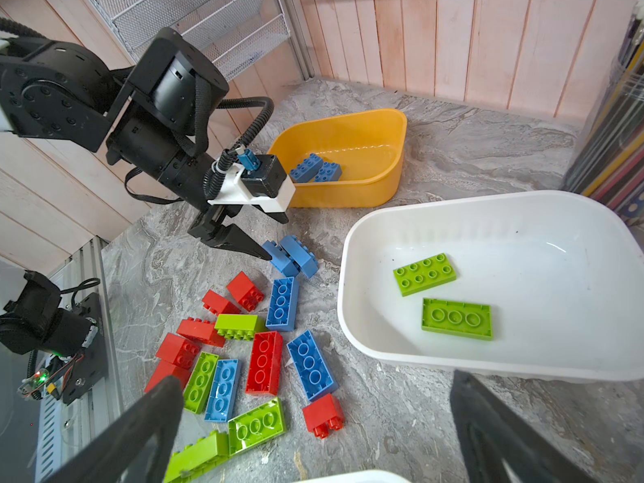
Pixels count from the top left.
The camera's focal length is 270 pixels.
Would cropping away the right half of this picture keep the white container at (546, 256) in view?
no
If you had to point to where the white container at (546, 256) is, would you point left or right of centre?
right
